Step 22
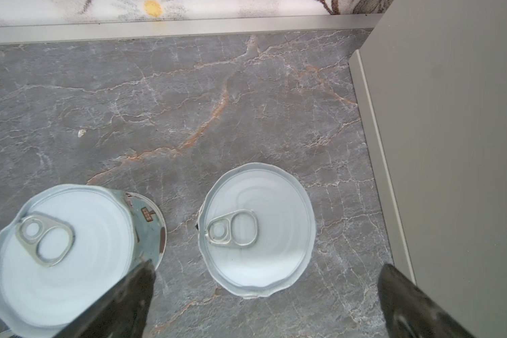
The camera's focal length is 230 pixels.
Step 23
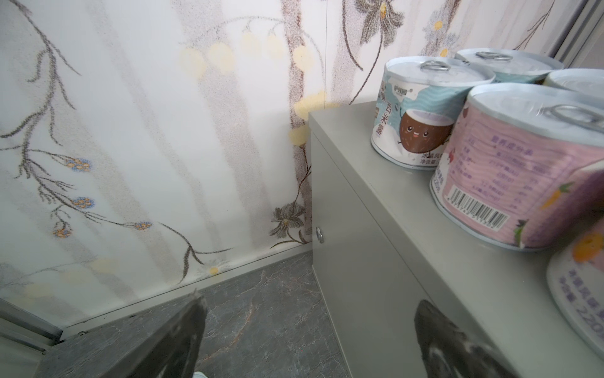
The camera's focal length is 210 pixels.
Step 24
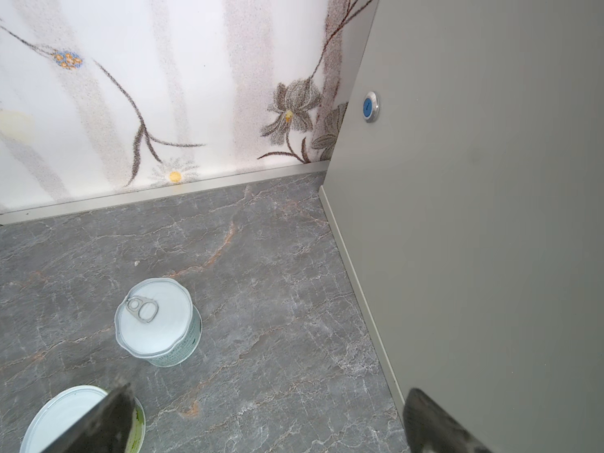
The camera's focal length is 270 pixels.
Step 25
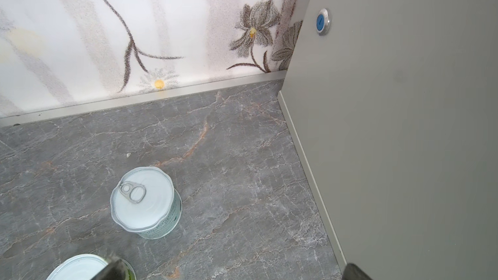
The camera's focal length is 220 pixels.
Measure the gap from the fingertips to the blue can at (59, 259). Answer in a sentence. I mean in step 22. Measured at the fingertips, my distance to the blue can at (59, 259) is 12.0 cm.
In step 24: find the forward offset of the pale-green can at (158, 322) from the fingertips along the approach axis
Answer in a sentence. Along the gripper's pointing direction, the pale-green can at (158, 322) lies ahead of the fingertips by 14.8 cm.
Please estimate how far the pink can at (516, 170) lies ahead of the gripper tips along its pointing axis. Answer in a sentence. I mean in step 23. The pink can at (516, 170) lies ahead of the gripper tips, along the gripper axis, by 3.1 cm.
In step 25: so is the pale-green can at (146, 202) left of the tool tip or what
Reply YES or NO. YES.
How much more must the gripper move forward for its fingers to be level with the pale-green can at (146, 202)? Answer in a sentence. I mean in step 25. The approach-axis offset between the TCP and the pale-green can at (146, 202) is 14.9 cm.
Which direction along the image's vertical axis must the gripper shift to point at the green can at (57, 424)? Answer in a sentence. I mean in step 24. For the jaws to point directly at the green can at (57, 424), the camera frame direction is down.
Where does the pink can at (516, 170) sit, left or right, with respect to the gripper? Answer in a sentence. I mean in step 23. Relative to the end effector, the pink can at (516, 170) falls on the right.
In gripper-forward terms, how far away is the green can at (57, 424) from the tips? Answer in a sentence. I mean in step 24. The forward offset of the green can at (57, 424) from the gripper's fingertips along the approach axis is 8.0 cm.
